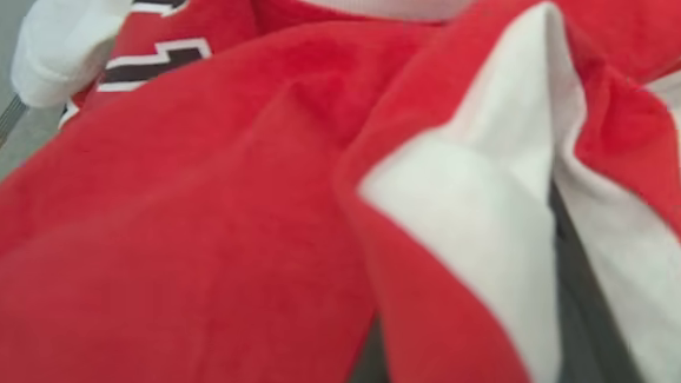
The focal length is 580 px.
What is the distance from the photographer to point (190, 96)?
4.97 inches

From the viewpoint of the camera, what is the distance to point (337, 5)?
0.123 m

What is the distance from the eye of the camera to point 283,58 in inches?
4.77

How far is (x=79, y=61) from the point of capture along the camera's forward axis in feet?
0.584

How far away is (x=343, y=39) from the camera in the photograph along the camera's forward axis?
118mm

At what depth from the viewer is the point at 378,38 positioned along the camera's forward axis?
11.7 centimetres

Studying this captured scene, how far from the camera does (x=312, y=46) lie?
120 mm

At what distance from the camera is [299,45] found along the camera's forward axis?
0.120 metres

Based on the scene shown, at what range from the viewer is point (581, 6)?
11.2 cm
